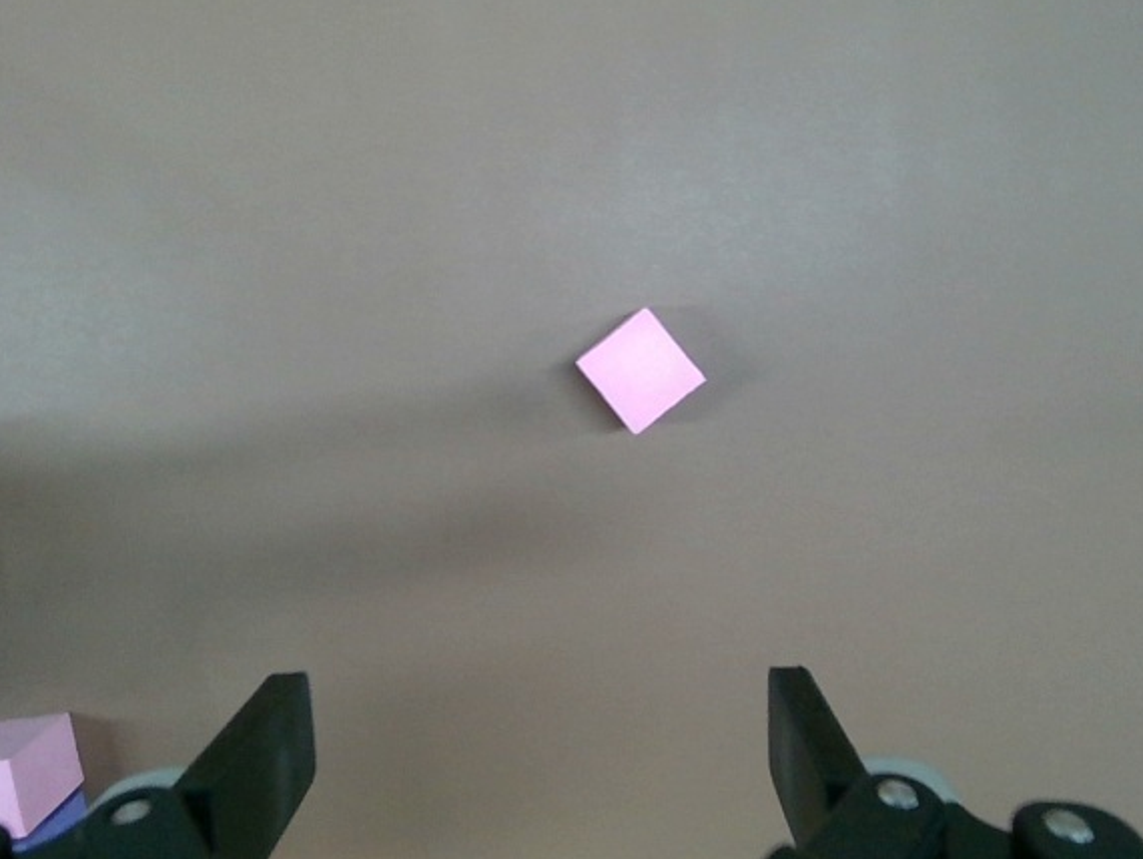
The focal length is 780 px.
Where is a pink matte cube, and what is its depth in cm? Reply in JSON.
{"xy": [640, 372], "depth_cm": 51.0}
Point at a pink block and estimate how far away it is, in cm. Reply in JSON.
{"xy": [17, 769], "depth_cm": 53.5}
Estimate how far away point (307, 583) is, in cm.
59.0
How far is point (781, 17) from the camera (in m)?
0.538
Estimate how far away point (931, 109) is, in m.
0.545
